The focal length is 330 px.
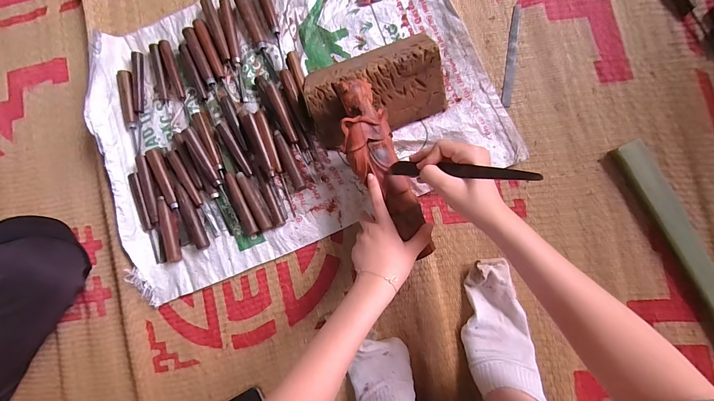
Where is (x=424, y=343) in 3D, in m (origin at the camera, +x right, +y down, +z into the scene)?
(0.105, 0.221, 0.518)

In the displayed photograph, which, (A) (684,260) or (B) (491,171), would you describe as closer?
(B) (491,171)

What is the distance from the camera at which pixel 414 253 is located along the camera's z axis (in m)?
0.437

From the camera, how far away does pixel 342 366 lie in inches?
13.62

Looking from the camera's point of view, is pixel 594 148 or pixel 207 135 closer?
pixel 594 148

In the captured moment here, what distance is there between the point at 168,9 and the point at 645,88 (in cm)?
81.3

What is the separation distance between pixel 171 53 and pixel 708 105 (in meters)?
0.859

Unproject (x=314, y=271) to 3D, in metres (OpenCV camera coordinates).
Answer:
(-0.070, 0.118, 0.558)

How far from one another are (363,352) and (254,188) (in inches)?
12.53

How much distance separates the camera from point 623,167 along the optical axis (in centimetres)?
49.0

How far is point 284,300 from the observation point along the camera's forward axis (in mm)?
563

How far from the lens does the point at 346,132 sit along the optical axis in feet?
1.517

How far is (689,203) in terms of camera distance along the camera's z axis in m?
0.489

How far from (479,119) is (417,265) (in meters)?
0.247

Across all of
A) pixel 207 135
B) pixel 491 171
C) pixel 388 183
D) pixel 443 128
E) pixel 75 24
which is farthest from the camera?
pixel 75 24

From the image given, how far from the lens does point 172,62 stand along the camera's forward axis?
1.969ft

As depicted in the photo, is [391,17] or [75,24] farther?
[75,24]

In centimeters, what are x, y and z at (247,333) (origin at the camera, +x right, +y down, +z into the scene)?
(-18.5, 22.5, 56.9)

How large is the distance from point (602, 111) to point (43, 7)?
1.029 meters

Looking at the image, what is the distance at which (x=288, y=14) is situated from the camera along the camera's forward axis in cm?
58.1

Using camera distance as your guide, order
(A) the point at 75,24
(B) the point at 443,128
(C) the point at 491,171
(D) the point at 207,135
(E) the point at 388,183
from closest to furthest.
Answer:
(C) the point at 491,171 → (E) the point at 388,183 → (B) the point at 443,128 → (D) the point at 207,135 → (A) the point at 75,24

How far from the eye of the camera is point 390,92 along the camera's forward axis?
50.6cm

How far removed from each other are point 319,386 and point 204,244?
35.0cm
